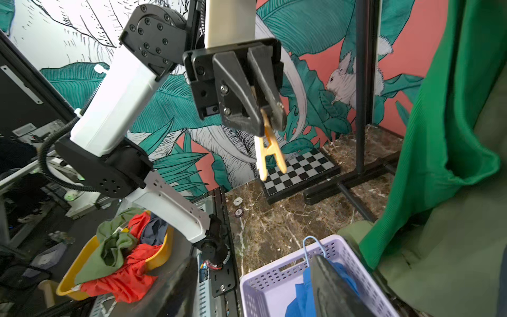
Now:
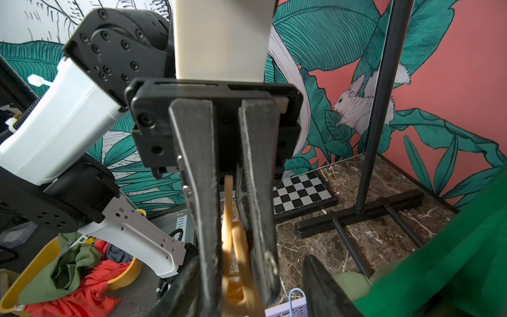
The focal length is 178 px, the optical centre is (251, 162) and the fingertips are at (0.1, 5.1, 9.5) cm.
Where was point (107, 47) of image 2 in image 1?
[148, 29]
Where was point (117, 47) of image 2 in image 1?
[155, 29]
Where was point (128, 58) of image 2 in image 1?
[161, 36]
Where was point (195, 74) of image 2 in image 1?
[217, 42]
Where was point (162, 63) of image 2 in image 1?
[184, 39]
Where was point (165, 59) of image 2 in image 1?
[186, 36]
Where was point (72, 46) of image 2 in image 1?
[124, 36]
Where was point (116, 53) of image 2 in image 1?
[154, 33]
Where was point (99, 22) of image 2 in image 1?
[141, 14]
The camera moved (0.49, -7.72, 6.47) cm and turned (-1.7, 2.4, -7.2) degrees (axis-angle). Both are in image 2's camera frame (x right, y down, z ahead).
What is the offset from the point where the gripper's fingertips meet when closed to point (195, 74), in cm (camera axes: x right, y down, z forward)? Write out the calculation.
In image 1: (217, 42)
Lens distortion: small, but non-square pixels can throw off triangulation
Depth ~ 11.0 cm
Right of the camera ~ -3.5 cm
Down from the camera ~ -5.1 cm
Offset = (right, down, depth) - fingertips = (-3.5, -5.1, 11.0) - (0.1, 5.1, 9.5) = (-3.6, -10.2, 1.5) cm
Would the fingertips close on that exact spot? no
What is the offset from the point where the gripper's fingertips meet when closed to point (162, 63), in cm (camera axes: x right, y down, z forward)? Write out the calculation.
In image 1: (184, 39)
Lens distortion: small, but non-square pixels can throw off triangulation
Depth ~ 14.4 cm
Right of the camera ~ -7.2 cm
Down from the camera ~ -7.5 cm
Offset = (right, down, depth) - fingertips = (-7.2, -7.5, 14.4) - (0.1, 5.1, 9.5) = (-7.3, -12.6, 4.9) cm
Would the fingertips close on that exact spot? no
